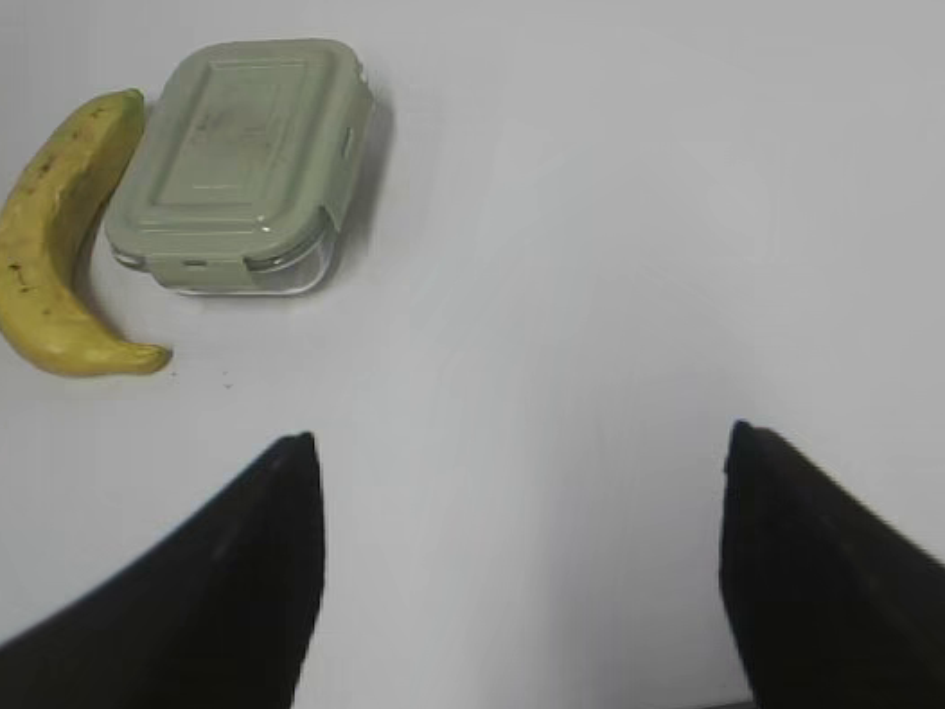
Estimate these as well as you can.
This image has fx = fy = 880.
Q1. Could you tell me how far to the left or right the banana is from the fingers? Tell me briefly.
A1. Approximately 227 millimeters left.

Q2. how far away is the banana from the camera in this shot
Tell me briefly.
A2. That's 457 millimeters.

